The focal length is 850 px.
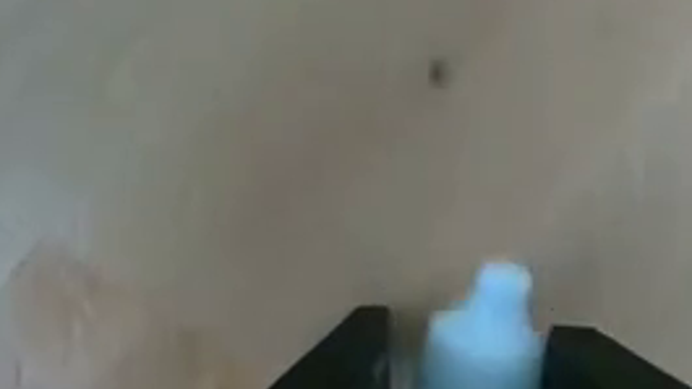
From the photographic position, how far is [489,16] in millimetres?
94

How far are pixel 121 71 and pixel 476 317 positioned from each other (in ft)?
0.16

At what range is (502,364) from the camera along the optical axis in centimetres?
9.9

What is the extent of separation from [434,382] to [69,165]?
0.159ft

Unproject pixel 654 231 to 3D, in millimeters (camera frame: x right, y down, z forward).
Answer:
(40, 5, 106)

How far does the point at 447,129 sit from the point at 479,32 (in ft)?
0.04

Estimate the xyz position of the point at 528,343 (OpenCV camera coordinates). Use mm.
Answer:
(22, 18, 101)

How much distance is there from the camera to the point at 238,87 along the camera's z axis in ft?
0.31

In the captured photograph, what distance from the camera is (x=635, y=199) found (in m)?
0.10

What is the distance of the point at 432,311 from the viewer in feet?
0.35

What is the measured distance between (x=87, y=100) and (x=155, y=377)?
36mm

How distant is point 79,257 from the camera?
9.8cm

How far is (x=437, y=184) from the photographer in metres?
0.10

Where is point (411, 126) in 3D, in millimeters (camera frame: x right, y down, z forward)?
(8, -8, 97)

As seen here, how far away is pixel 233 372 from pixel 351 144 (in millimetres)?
33

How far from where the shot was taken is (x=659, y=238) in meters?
0.11

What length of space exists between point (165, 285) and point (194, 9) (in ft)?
0.11

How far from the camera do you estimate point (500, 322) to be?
0.10 m
